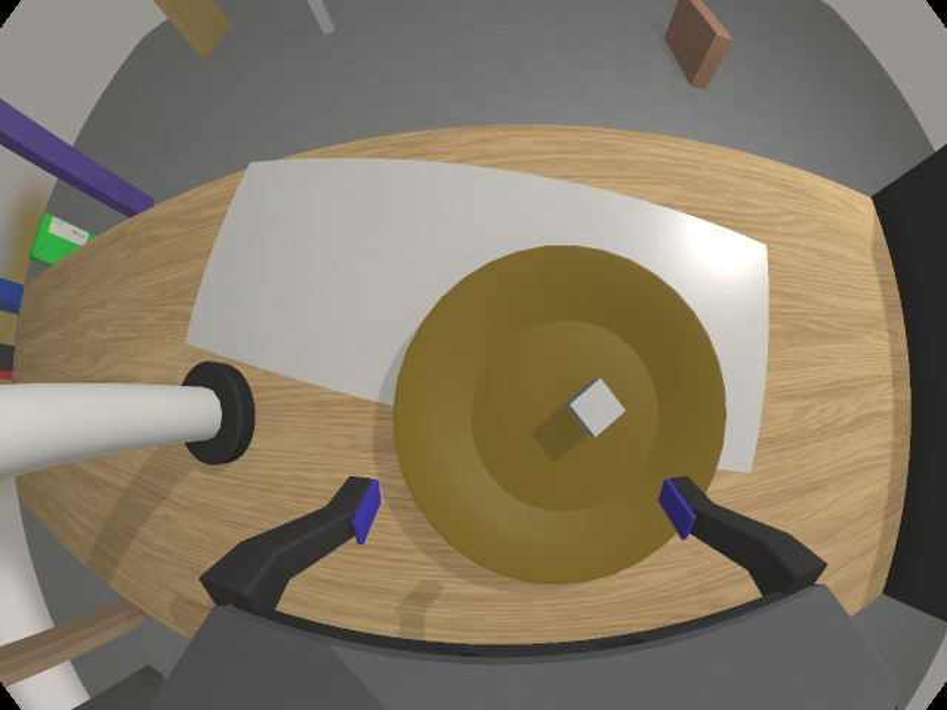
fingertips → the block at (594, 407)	10.8 cm.
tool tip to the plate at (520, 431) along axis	11.3 cm.
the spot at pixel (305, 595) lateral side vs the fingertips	Left.
